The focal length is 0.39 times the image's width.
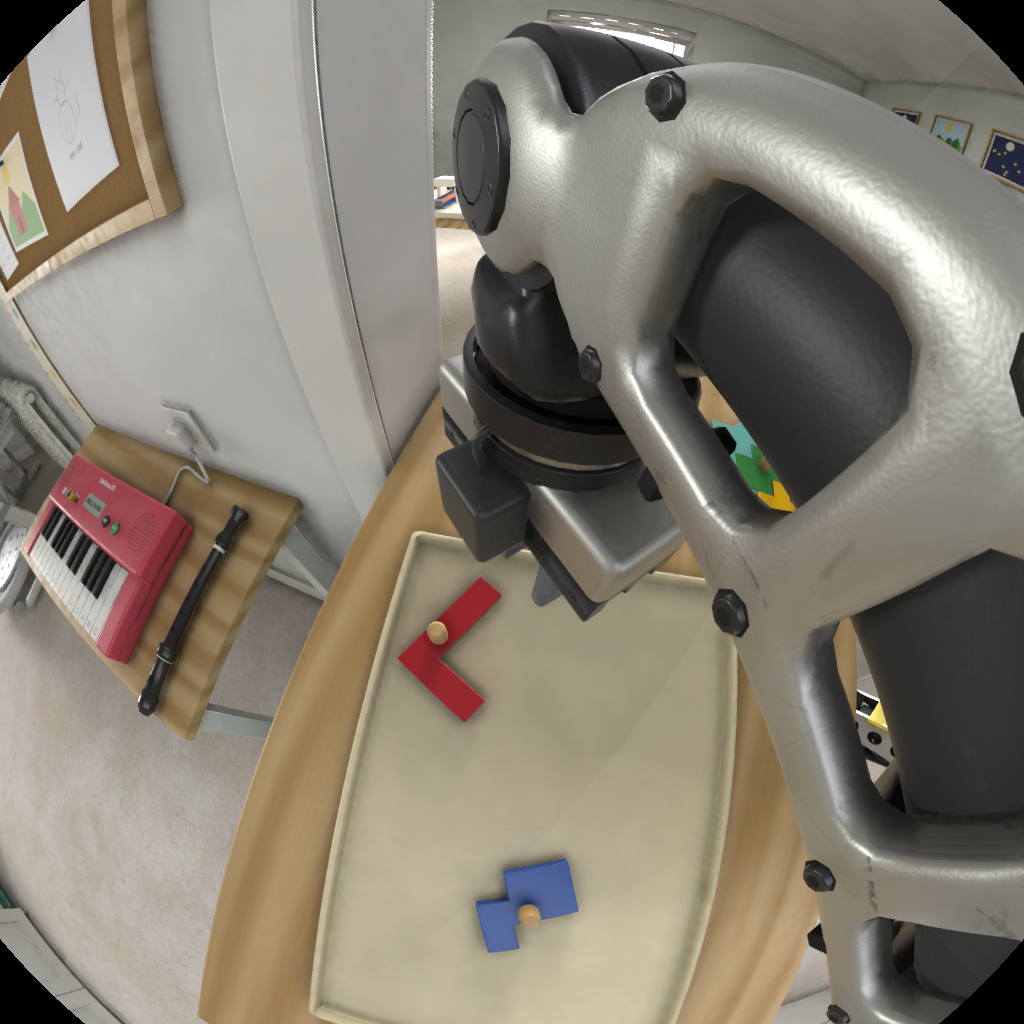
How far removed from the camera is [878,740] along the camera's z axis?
43.8 centimetres

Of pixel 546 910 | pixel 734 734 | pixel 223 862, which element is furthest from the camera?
pixel 223 862

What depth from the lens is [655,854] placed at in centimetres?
19.7

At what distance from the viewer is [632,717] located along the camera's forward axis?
25.3 centimetres

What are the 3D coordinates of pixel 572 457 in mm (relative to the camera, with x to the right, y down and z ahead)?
(16, -14, 102)

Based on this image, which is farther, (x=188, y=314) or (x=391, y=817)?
(x=188, y=314)

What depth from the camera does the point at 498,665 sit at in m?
0.271

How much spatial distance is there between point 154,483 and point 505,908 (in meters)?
0.788

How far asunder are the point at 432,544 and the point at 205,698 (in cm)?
39.5

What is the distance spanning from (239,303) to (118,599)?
0.452m

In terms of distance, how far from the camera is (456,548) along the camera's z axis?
314 mm

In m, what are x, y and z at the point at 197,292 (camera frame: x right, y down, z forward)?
(-0.276, -0.193, 0.238)

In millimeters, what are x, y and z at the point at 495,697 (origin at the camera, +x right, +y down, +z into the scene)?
(-11, 129, 259)

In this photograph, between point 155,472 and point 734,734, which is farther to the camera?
point 155,472

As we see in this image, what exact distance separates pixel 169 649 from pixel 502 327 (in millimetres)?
560

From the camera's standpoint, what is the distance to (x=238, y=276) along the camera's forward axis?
0.221 m

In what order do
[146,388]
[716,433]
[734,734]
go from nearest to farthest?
1. [716,433]
2. [734,734]
3. [146,388]

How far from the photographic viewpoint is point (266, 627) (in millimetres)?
1005

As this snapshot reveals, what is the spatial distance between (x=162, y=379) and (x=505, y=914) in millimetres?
660

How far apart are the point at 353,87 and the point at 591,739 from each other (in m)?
0.440

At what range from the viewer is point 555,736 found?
245 millimetres

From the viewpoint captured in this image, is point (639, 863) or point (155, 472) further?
point (155, 472)

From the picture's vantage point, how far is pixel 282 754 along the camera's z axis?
22.3cm
